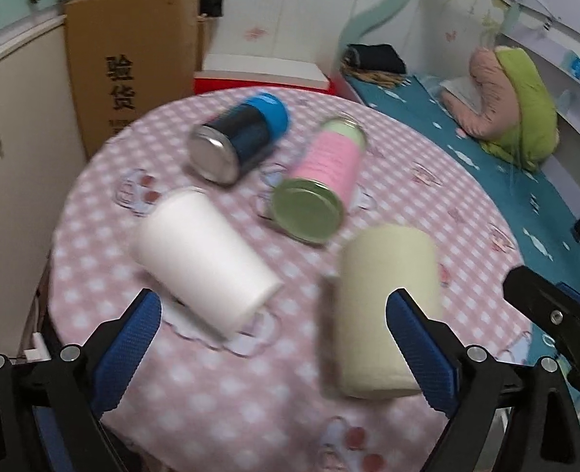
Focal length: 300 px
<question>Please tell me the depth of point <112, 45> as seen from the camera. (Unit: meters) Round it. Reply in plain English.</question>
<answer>In camera coordinates, point <112, 45> has a depth of 0.69 m.</answer>
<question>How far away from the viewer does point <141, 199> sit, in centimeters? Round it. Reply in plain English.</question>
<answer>The distance between the lens and point <141, 199> is 26 cm.</answer>
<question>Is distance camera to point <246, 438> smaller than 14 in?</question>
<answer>yes</answer>
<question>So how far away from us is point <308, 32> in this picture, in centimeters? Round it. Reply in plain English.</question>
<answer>Point <308, 32> sits 137 cm from the camera.</answer>
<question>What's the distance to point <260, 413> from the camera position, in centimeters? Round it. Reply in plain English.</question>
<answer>In this image, the depth of point <260, 413> is roughly 17 cm.</answer>
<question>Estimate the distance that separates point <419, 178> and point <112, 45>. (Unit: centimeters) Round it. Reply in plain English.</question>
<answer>The distance from point <419, 178> to point <112, 45> is 98 cm.</answer>
